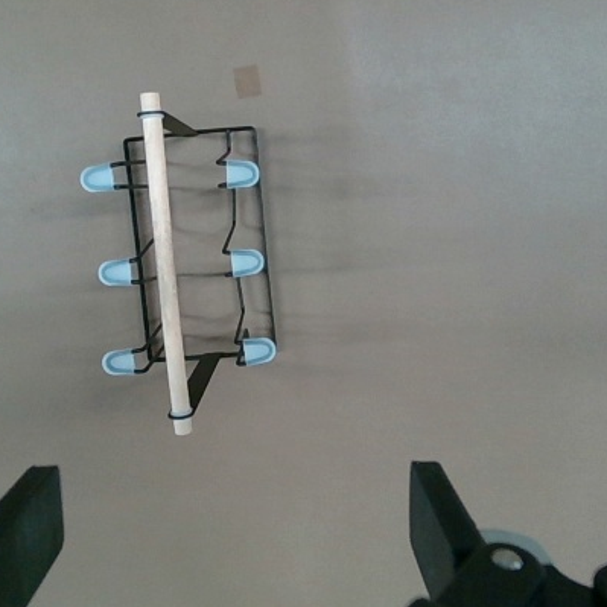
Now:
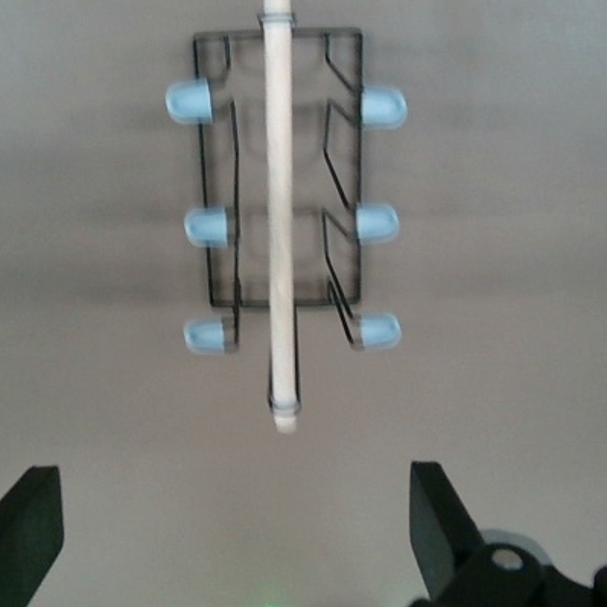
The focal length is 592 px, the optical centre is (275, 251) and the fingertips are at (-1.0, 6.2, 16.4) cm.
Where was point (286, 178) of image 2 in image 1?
[165, 226]
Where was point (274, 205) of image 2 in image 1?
[157, 248]
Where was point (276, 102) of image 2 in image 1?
[153, 170]
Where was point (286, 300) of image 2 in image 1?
[174, 324]
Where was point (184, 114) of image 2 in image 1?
[94, 186]
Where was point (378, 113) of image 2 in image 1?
[239, 178]
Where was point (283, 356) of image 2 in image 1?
[176, 372]
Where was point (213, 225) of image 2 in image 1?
[120, 271]
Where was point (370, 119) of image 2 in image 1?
[235, 183]
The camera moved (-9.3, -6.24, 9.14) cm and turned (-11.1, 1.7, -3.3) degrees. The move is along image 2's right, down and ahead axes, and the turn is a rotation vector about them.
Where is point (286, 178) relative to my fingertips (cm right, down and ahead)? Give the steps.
In image 1: (165, 226)
Lens distortion: small
With the camera's turn undone = (165, 226) rotated by (11.1, -1.7, 3.3) degrees = (148, 101)
Parallax in x = 148 − 286 = -138 px
Pixels from centre = 148 − 275 = -127 px
Depth = (focal length × move right − pixels from centre × move ahead) ÷ parallax = (592 × (-9.3) − (-127) × 9.14) ÷ (-138) = (-5505.6 − (-1160.78)) ÷ (-138) = -4344.82 ÷ (-138) = 31.5 cm
Right of the camera = (x − centre x) × depth ÷ focal length = (286 − 275) × 31.5 ÷ 592 = 0.6 cm
Down from the camera = (y − centre y) × depth ÷ focal length = (178 − 251) × 31.5 ÷ 592 = -3.9 cm
From the fingertips = (right, down, depth) − fingertips = (0.6, -3.9, 31.5) − (-1.0, 6.2, 16.4) = (1.6, -10.1, 15.1) cm
Between the fingers? no
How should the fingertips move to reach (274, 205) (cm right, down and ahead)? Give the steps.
In image 1: (157, 248)
Lens distortion: small
With the camera's turn undone = (157, 248) rotated by (11.1, -1.7, 3.3) degrees = (140, 124)
Parallax in x = 140 − 274 = -134 px
Pixels from centre = 140 − 275 = -135 px
Depth = (focal length × move right − pixels from centre × move ahead) ÷ parallax = (592 × (-9.3) − (-135) × 9.14) ÷ (-134) = (-5505.6 − (-1233.9)) ÷ (-134) = -4271.7 ÷ (-134) = 31.9 cm
Right of the camera = (x − centre x) × depth ÷ focal length = (274 − 275) × 31.9 ÷ 592 = -0.1 cm
Down from the camera = (y − centre y) × depth ÷ focal length = (205 − 251) × 31.9 ÷ 592 = -2.5 cm
From the fingertips = (right, down, depth) − fingertips = (-0.1, -2.5, 31.9) − (-1.0, 6.2, 16.4) = (0.9, -8.7, 15.5) cm
Between the fingers? no
